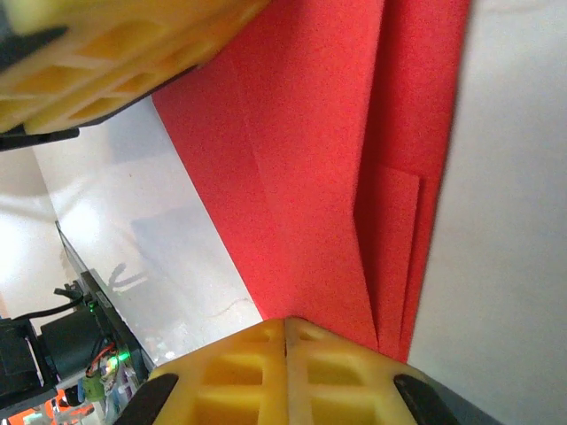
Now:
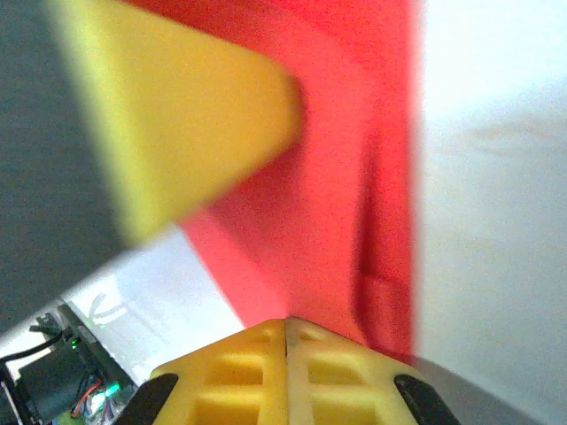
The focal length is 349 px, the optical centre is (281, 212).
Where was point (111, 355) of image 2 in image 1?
[123, 320]
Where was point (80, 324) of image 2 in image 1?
[98, 290]
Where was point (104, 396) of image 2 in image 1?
[117, 359]
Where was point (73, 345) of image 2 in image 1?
[91, 309]
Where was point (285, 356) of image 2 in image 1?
on the gripper
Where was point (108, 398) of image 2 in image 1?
[120, 362]
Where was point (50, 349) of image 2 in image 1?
[70, 311]
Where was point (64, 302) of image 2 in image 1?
[86, 269]
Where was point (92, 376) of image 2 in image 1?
[106, 339]
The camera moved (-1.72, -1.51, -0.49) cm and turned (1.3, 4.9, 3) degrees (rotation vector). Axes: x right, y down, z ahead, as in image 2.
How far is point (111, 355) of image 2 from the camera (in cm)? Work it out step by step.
Match in image 1: (123, 320)
Lens distortion: small
Corrected for the turn = (123, 320) rotated by (-1.3, -4.9, -3) degrees = (91, 343)
Disparity in x = 91 - 111 = -20 px
Pixels from centre = 91 - 281 = -190 px
Depth = (focal length × move right - pixels from centre × move ahead) / disparity = (349 × (-1.72) - (-190) × (-0.49)) / (-20) = (-600.28 - 93.1) / (-20) = -693.38 / (-20) = 34.7 cm
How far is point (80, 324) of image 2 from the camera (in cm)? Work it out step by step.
Match in image 1: (98, 290)
Lens distortion: small
Corrected for the turn = (98, 290) rotated by (-1.3, -4.9, -3) degrees = (62, 313)
Disparity in x = 62 - 80 = -18 px
Pixels from centre = 62 - 281 = -219 px
Depth = (focal length × move right - pixels from centre × move ahead) / disparity = (349 × (-1.72) - (-219) × (-0.49)) / (-18) = (-600.28 - 107.31) / (-18) = -707.59 / (-18) = 39.3 cm
